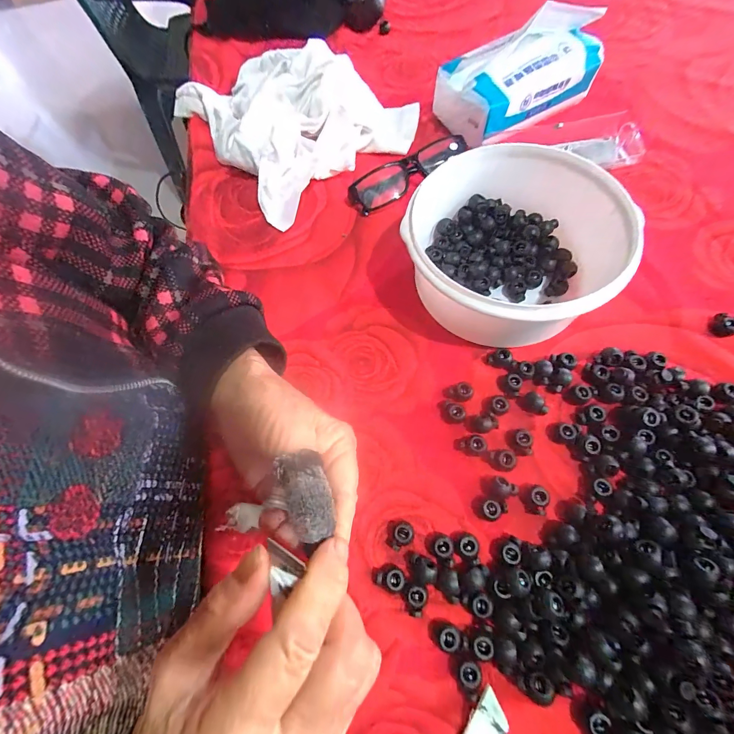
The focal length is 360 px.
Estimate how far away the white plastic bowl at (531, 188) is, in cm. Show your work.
Opposite edges: (400, 235), (644, 237)
True size ≈ 20.0 cm
Apparent size = √((644 - 400)² + (237 - 235)²) = 244 px
Depth = focal length × true size / apparent size = 360 × 20.0 / 244 = 29.5 cm
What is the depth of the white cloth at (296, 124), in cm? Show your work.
Opposite edges: (259, 207), (419, 104)
True size ≈ 22.2 cm
Apparent size = √((419 - 259)² + (207 - 104)²) = 190 px
Depth = focal length × true size / apparent size = 360 × 22.2 / 190 = 42.1 cm
